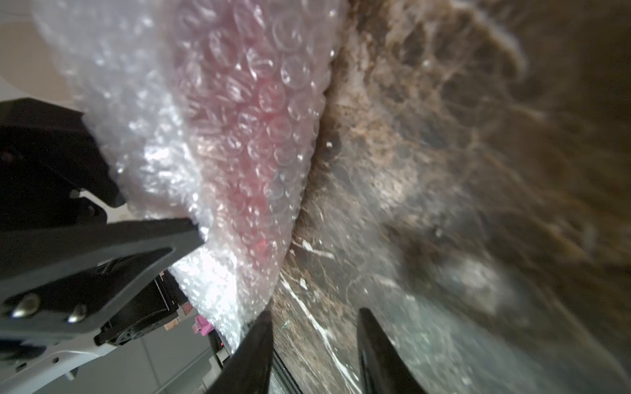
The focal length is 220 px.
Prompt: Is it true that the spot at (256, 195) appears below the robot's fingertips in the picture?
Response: No.

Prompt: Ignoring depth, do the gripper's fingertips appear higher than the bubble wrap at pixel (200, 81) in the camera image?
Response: No.

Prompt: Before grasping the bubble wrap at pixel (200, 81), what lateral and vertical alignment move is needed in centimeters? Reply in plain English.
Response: In the plane normal to the approach direction, the tool must move to align with the bubble wrap by 3.5 cm to the left and 8.7 cm up.

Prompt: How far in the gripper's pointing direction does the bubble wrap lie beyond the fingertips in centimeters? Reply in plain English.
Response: Measured along the approach axis, the fingertips are short of the bubble wrap by 1.1 cm.

